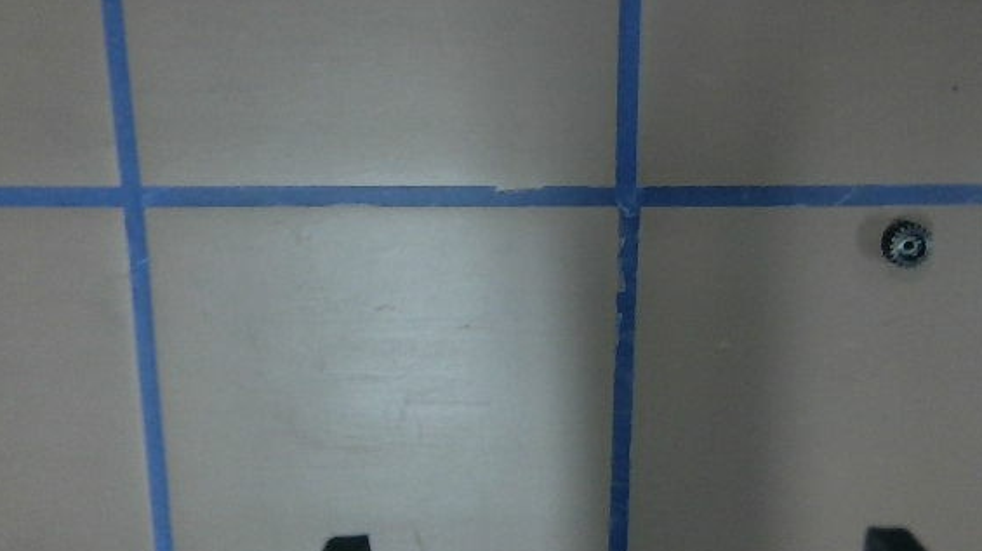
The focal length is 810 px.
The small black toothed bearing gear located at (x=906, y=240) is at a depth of 384 mm.
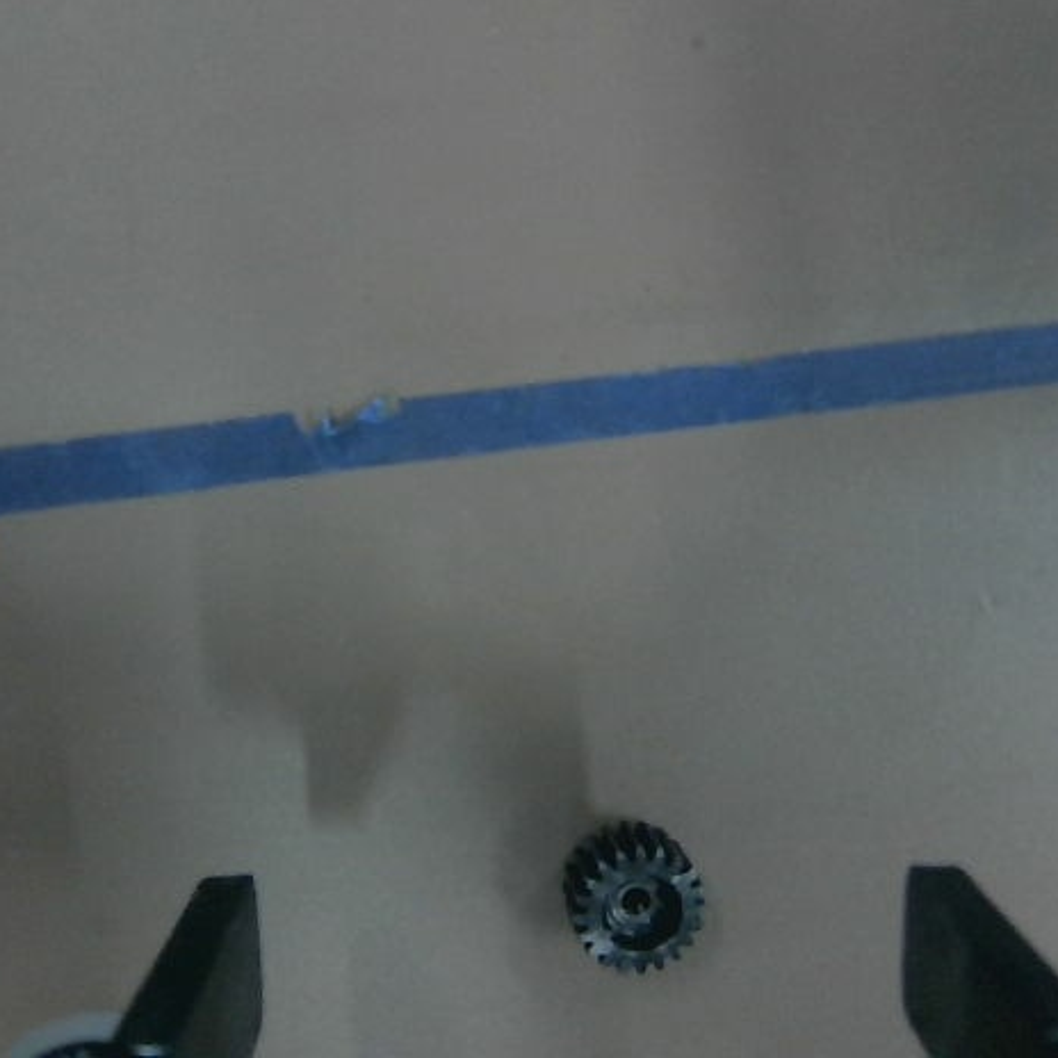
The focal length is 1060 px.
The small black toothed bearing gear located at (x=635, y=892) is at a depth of 174 mm.
